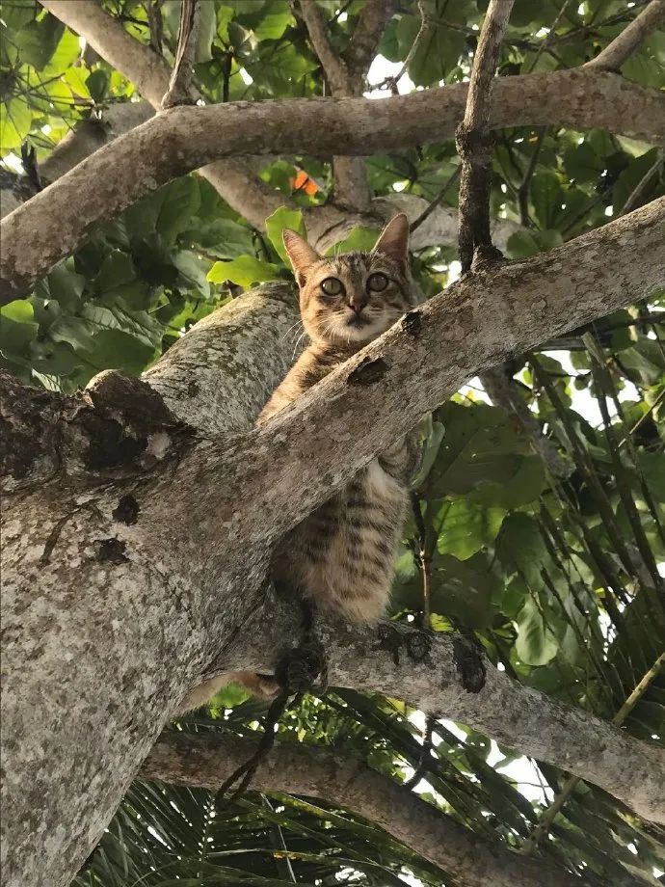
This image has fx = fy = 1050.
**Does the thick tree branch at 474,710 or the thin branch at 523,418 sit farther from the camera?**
The thin branch

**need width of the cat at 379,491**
5.6 inches

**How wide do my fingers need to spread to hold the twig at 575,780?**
0.3 inches

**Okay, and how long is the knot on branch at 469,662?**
1.9 inches

